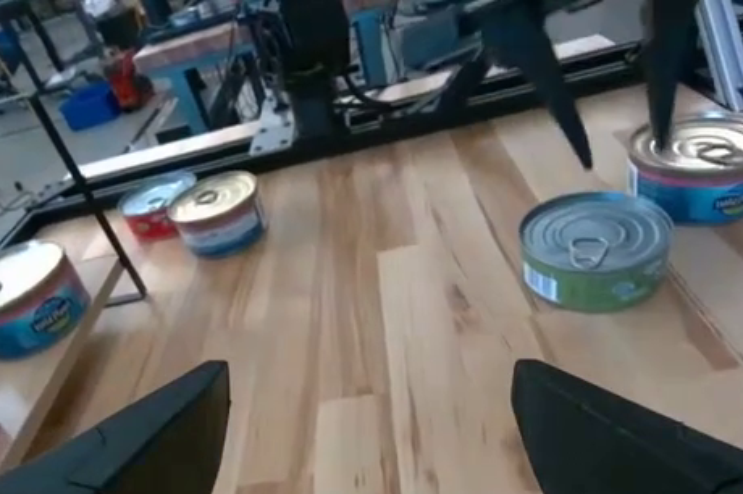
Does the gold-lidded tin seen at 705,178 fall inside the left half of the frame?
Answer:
no
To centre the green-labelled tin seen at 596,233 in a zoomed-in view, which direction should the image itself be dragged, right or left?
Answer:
left
